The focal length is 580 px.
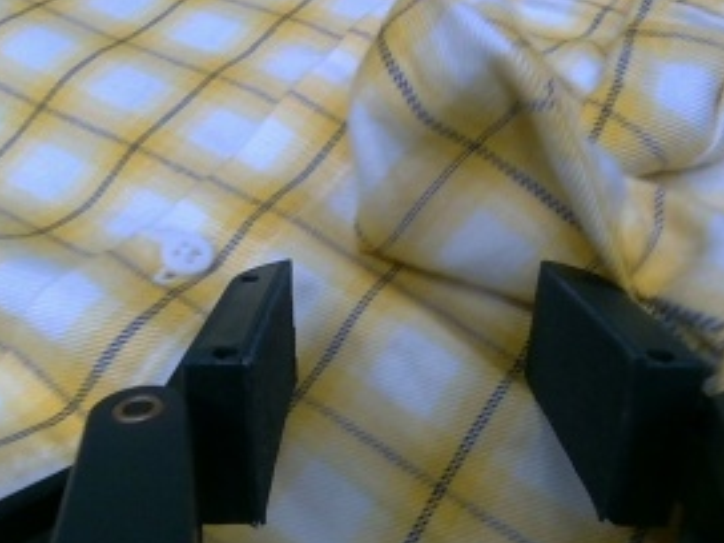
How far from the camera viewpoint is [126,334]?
0.353 feet

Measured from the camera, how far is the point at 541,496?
0.310 feet

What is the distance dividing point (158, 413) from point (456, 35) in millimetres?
70

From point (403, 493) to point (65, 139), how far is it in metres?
0.11

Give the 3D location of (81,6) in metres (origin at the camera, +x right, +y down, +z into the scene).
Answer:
(-0.079, -0.075, 0.163)

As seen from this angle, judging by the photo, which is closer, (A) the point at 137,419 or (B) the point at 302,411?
(A) the point at 137,419

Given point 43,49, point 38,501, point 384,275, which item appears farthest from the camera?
point 43,49

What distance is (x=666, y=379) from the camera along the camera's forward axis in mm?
65

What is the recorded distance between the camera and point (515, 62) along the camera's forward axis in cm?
8.4

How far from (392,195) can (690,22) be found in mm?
77

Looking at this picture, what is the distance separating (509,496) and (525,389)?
0.74 inches

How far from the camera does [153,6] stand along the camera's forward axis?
6.39 inches

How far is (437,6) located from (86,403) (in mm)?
91

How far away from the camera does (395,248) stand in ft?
0.36

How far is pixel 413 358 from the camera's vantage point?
0.11m

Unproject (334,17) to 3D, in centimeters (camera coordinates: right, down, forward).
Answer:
(-0.8, -6.8, 15.7)

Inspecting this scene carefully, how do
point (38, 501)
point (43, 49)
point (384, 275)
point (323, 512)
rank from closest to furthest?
1. point (38, 501)
2. point (323, 512)
3. point (384, 275)
4. point (43, 49)

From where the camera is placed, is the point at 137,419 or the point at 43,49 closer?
the point at 137,419

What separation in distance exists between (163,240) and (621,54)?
4.08 inches

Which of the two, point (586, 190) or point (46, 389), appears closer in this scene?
point (586, 190)

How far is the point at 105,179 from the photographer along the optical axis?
5.11 inches

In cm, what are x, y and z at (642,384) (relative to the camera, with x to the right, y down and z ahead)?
(3.2, 1.3, 6.5)

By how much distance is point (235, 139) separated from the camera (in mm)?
134
